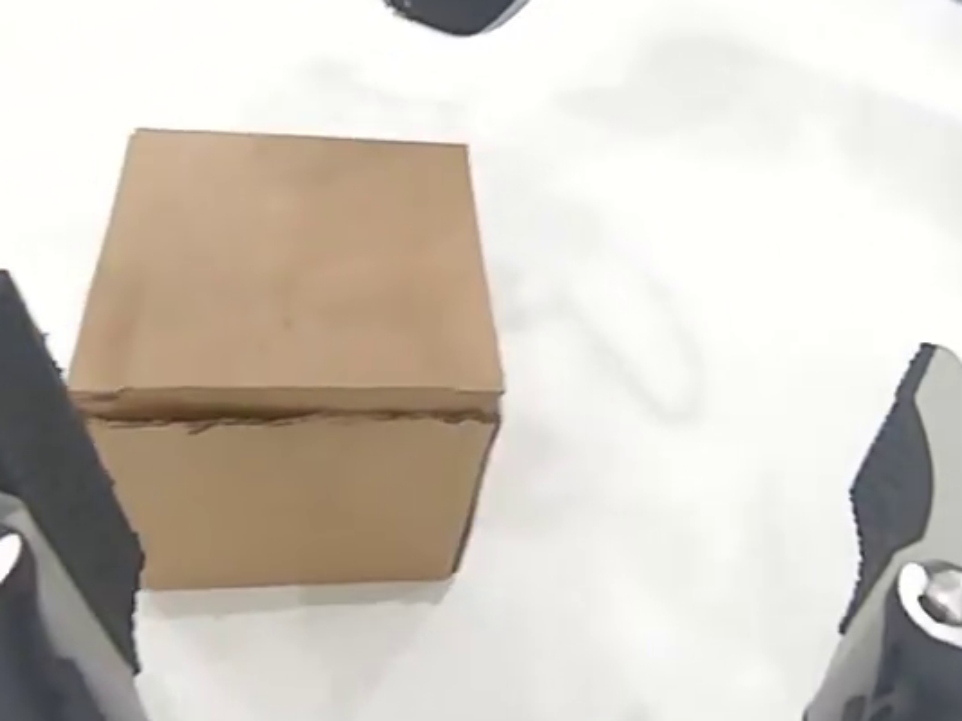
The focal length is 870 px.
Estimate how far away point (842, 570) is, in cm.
24.5
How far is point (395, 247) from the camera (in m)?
0.19
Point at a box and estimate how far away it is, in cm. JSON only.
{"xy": [287, 348], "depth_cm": 16.6}
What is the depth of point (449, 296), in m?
0.18
